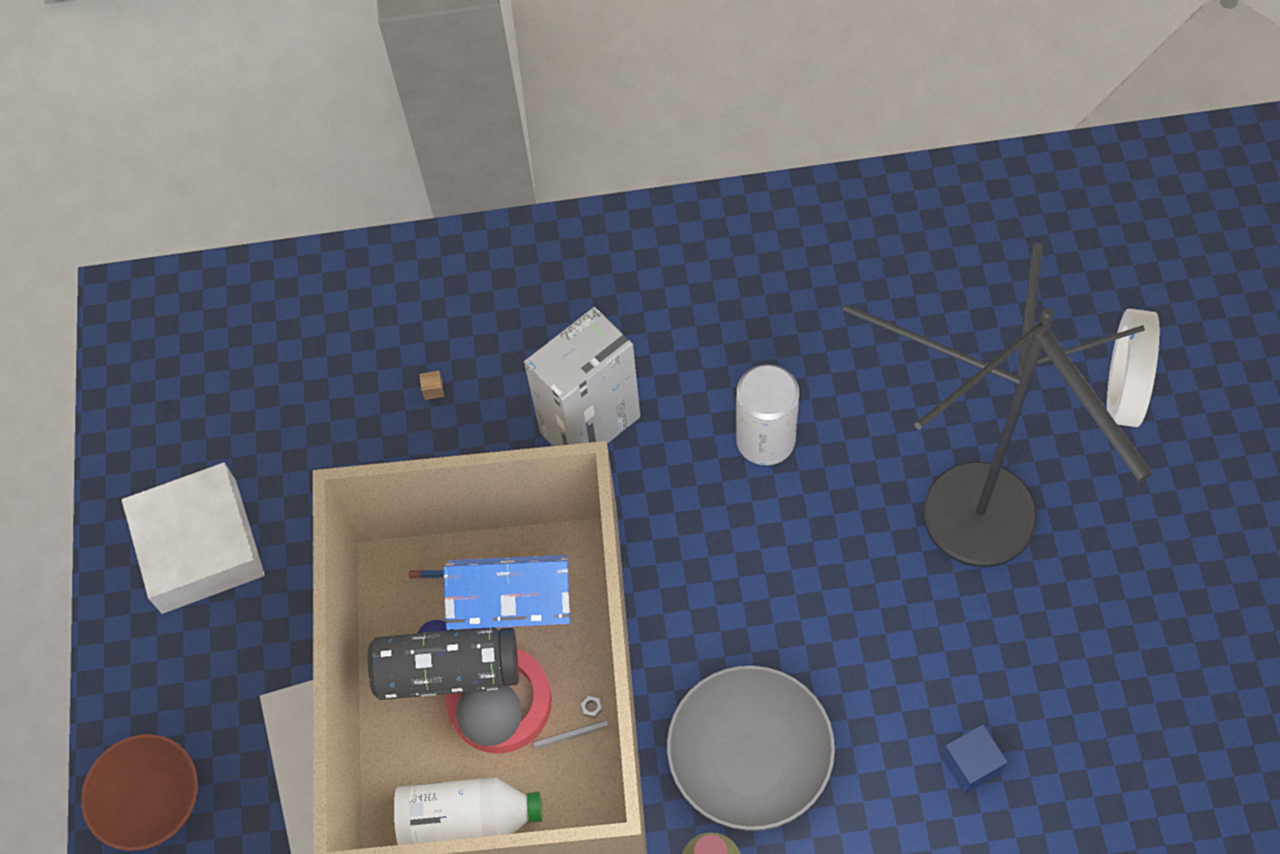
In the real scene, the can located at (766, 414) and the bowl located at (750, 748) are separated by 0.35 meters, point to point.
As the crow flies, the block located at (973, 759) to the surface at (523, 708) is 0.46 meters.
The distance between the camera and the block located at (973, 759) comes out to 1.68 meters.
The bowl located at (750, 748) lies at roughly 1.73 meters from the camera.
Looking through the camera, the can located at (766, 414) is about 1.77 meters away.
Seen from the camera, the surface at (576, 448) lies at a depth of 1.71 meters.
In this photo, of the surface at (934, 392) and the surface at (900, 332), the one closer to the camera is the surface at (900, 332).
